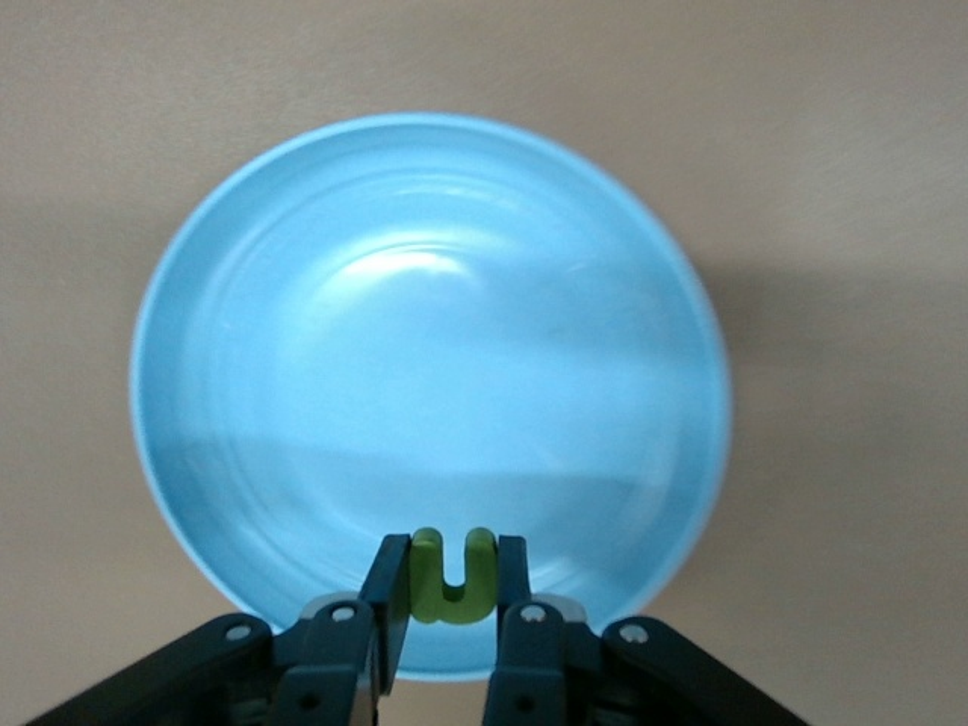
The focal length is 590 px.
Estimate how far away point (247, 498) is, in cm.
22.4
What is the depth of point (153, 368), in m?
0.197
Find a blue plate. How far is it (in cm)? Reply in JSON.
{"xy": [421, 321], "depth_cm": 20.7}
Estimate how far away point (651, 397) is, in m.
0.206
